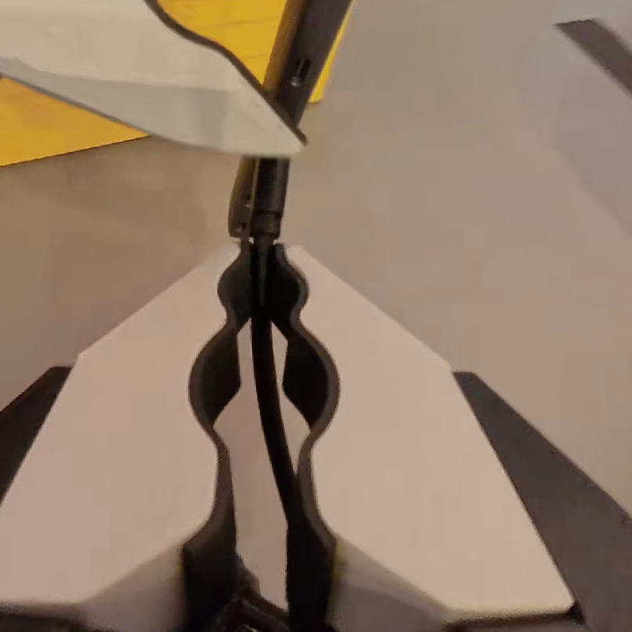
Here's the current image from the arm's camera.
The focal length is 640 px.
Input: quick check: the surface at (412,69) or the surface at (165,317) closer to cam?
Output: The surface at (165,317)
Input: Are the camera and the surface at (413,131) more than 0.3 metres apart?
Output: Yes
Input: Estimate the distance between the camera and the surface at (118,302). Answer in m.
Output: Approximately 0.338 metres
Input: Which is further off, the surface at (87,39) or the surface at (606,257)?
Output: The surface at (606,257)
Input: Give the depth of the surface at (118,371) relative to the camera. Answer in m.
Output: Approximately 0.092 metres
